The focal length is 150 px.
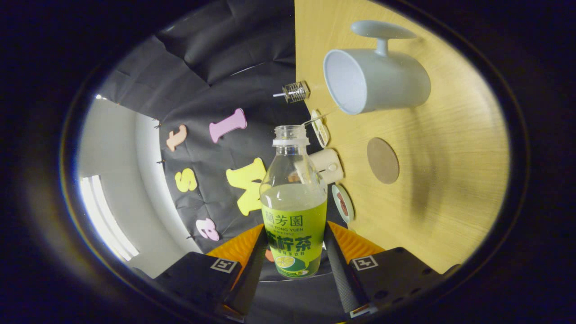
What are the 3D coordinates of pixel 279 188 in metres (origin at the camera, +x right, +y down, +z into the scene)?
(-0.010, 0.021, 0.113)

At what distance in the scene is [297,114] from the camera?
2.545 ft

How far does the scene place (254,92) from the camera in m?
0.787

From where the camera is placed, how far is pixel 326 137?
573 mm

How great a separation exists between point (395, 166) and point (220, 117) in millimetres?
980

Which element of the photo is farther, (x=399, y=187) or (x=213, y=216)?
(x=213, y=216)

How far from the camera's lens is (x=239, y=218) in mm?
893

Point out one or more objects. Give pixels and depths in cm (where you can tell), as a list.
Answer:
- wooden table (450, 180)
- pale grey-blue cup (376, 81)
- round brown coaster (383, 160): 28.5 cm
- bottle (293, 211): 10.6 cm

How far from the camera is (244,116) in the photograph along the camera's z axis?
813mm

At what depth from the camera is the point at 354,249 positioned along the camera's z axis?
8.2 cm

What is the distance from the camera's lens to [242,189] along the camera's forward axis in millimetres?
870

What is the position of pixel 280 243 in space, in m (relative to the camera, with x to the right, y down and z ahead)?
(-0.011, 0.083, 0.114)

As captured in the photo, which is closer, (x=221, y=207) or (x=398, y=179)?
(x=398, y=179)

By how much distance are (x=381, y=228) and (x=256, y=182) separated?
717 mm

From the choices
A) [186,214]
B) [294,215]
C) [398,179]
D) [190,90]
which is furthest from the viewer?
[186,214]

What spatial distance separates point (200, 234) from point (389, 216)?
53.96 inches

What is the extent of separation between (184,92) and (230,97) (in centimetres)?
48.1

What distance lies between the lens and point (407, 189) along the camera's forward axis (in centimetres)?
21.6
